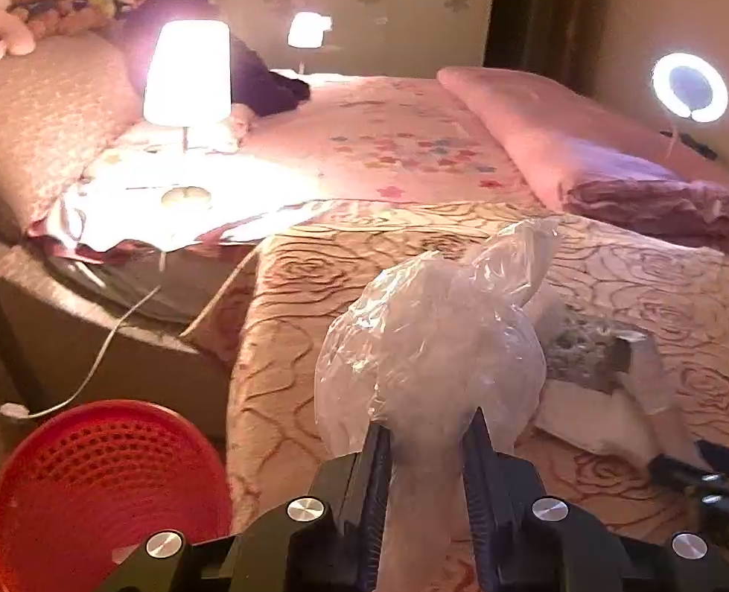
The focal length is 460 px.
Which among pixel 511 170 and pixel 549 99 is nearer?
pixel 511 170

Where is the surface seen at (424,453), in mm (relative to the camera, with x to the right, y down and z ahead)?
(16, 42, 118)

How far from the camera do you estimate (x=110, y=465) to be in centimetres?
34.2

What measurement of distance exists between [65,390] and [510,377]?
37.93 inches

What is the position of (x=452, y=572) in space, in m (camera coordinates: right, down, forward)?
(0.038, 0.129, 0.184)

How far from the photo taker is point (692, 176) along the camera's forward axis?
924 mm

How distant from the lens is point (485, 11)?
3.121 meters

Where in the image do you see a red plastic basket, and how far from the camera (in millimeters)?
(100, 501), 339 millimeters

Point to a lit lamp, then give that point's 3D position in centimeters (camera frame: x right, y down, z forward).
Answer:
(187, 74), at (-32.3, -39.0, 70.6)

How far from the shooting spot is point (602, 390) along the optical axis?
0.277m

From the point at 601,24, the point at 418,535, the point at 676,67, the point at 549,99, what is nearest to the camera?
the point at 418,535

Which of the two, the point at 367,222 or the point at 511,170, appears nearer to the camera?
the point at 367,222

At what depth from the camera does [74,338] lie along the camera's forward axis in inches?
29.10

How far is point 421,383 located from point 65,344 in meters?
0.862

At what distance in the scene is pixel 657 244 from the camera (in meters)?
0.496

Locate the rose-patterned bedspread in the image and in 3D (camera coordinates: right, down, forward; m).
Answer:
(719, 301), at (0.386, 0.003, 0.394)

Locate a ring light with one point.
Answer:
[689, 86]

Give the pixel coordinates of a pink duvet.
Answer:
[608,144]

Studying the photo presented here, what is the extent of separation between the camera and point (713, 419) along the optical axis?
0.259 meters

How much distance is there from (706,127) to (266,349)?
2.862 m

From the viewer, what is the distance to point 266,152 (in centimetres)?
111.4

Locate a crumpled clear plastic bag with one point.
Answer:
[429, 338]

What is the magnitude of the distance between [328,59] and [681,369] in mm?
3652
